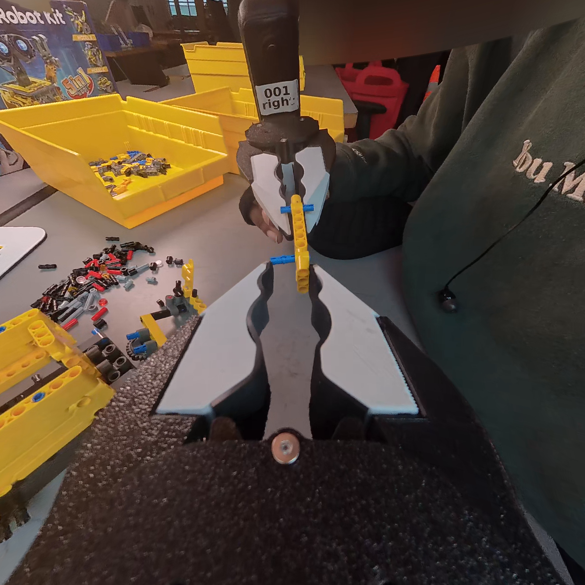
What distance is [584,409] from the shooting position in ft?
0.43

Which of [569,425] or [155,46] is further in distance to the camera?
[155,46]

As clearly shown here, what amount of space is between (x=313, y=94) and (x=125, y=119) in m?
0.56

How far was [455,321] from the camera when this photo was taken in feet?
0.67

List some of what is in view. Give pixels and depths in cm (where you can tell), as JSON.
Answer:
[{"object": "grey table", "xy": [202, 234], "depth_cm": 34.4}, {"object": "printed kit box", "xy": [47, 54], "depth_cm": 44.4}, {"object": "partly built yellow model", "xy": [41, 373]}, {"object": "yellow bin", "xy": [76, 148]}]

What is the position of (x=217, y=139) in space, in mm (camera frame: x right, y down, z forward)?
(-125, -253, 406)

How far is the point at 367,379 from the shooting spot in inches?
2.80

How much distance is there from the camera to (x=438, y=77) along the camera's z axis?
1180 millimetres

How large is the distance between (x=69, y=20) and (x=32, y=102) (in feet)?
0.55

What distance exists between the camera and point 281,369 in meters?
0.21

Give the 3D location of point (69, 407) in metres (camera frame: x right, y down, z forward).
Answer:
(-0.121, 0.062, 0.132)

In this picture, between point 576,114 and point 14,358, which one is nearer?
point 576,114

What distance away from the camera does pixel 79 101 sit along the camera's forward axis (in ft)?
1.44

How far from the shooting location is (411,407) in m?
0.06

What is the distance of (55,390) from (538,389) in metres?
0.27

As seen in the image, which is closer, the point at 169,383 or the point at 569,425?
the point at 169,383

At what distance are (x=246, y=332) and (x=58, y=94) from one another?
705 millimetres

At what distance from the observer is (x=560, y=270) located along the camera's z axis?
0.469 ft
